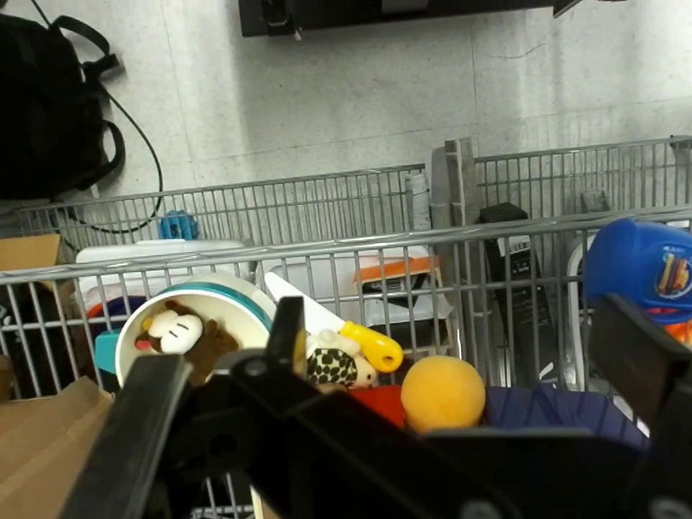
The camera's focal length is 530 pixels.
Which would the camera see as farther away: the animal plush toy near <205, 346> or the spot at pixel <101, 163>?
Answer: the spot at pixel <101, 163>
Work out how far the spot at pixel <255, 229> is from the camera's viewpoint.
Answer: 113.5 cm
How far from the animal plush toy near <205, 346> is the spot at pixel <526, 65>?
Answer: 92.0 cm
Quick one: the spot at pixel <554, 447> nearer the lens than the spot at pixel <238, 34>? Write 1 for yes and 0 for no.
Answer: 1
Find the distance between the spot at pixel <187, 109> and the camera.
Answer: 114.7 cm
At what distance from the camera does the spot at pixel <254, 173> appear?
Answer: 116.5 cm
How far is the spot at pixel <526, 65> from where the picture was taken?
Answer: 106.1 cm
